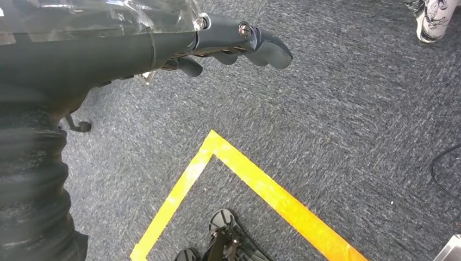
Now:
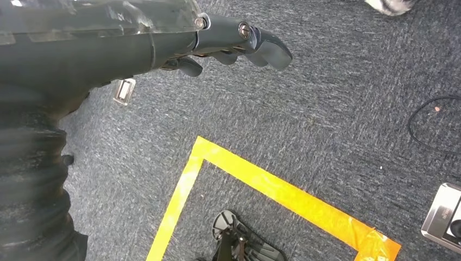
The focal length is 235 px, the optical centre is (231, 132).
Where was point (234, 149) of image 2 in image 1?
[245, 150]
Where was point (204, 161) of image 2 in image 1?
[213, 156]
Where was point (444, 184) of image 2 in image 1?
[458, 236]
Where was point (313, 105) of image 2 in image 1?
[333, 123]
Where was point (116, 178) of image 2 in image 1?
[126, 154]
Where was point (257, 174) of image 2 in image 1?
[263, 180]
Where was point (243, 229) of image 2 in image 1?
[239, 231]
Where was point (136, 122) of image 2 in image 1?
[154, 103]
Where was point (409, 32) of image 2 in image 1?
[456, 65]
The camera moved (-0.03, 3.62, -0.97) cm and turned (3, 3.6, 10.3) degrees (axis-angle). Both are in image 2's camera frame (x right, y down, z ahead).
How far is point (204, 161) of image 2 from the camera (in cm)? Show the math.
In image 1: (213, 156)
Lens distortion: small
With the camera's turn undone = (213, 156) rotated by (-3, -3.6, -10.3) degrees = (204, 173)
Disparity in y = 173 - 161 = 12 px
Pixels from centre = 173 - 132 = 41 px
Depth = (focal length · move down - pixels from centre · move ahead) / disparity = (235 · 3.62 - 41 · (-0.97)) / 12 = (850.7 - (-39.77)) / 12 = 890.47 / 12 = 74.2 cm
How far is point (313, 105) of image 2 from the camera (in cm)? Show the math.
In image 1: (333, 123)
Lens distortion: small
With the camera's turn undone = (333, 123) rotated by (-3, -3.6, -10.3) degrees = (314, 119)
Disparity in y = 119 - 105 = 14 px
Pixels from centre = 119 - 132 = -13 px
Depth = (focal length · move down - pixels from centre · move ahead) / disparity = (235 · 3.62 - (-13) · (-0.97)) / 14 = (850.7 - 12.61) / 14 = 838.09 / 14 = 59.9 cm
